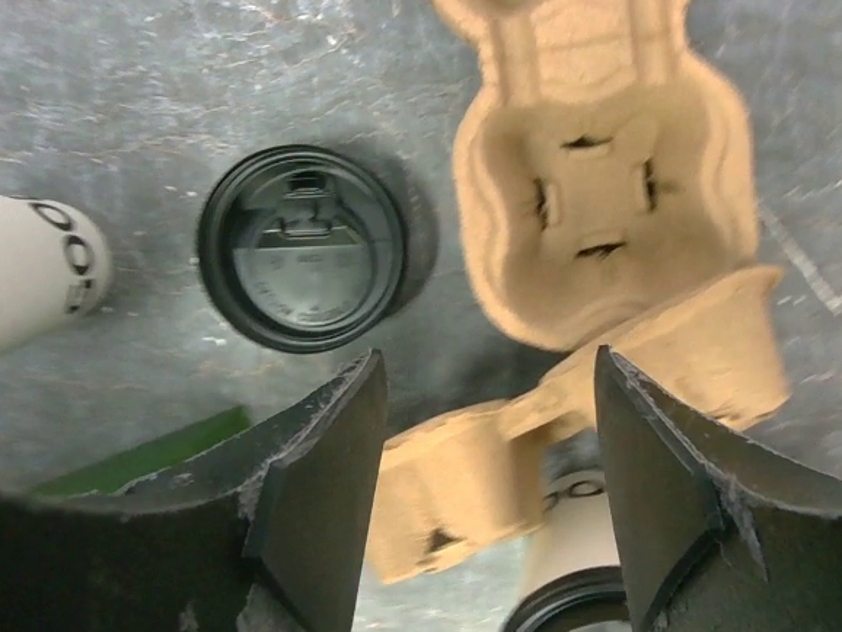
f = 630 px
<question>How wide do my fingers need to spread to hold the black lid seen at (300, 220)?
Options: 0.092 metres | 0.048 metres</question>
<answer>0.092 metres</answer>
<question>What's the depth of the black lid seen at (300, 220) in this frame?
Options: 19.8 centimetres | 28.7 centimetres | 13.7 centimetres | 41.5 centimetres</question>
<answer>28.7 centimetres</answer>
